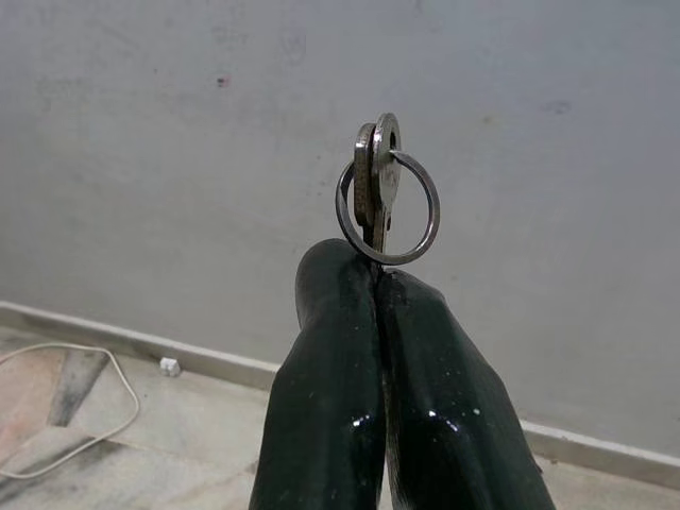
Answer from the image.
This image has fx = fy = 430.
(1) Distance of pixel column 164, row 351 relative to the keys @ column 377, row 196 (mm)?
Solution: 931
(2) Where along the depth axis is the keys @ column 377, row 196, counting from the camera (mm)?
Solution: 84
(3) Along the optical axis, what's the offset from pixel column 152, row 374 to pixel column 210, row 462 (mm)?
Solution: -125
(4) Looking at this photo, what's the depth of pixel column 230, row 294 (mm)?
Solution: 774
